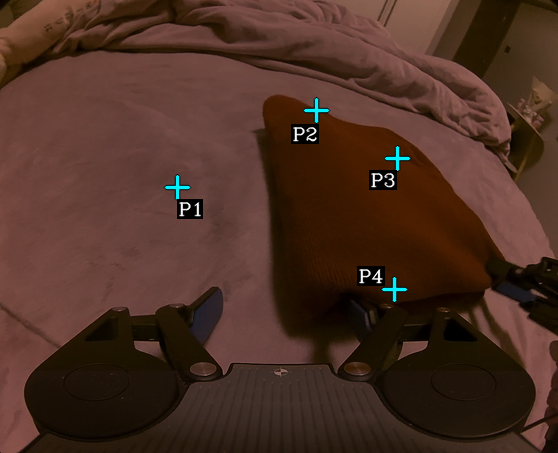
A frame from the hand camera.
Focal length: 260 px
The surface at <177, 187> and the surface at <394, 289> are 188 mm apart.
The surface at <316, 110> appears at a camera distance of 258 mm.
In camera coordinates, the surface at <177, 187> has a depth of 214 mm.
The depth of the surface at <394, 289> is 135 mm.
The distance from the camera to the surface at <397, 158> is 255 mm.
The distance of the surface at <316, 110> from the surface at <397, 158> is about 103 mm.
